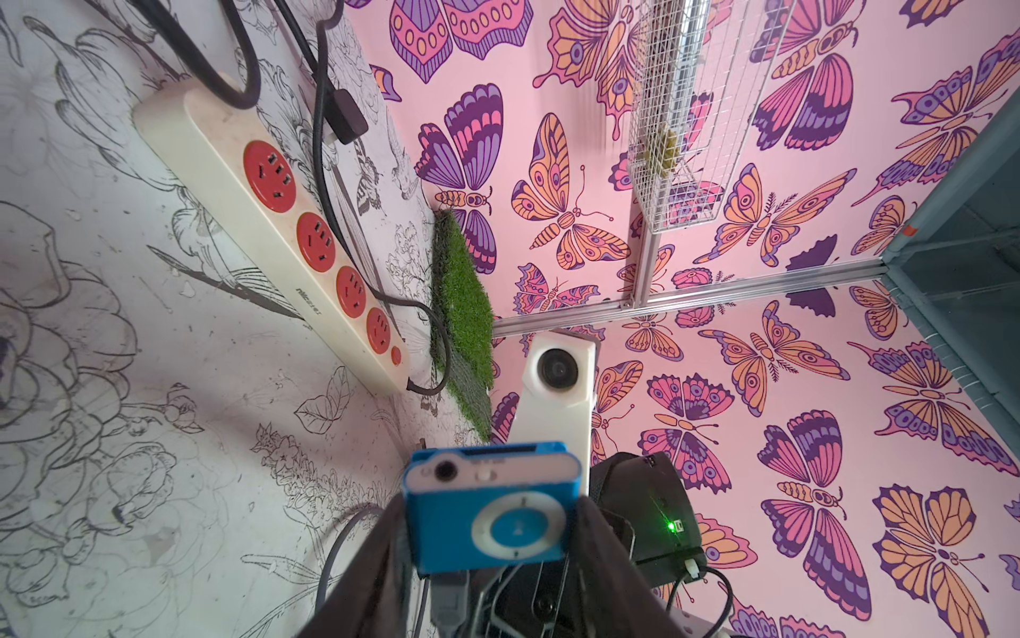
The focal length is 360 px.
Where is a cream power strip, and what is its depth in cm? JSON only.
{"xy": [210, 140], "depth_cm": 16.9}
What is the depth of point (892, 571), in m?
0.584
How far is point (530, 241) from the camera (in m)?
0.746
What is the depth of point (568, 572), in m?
0.161
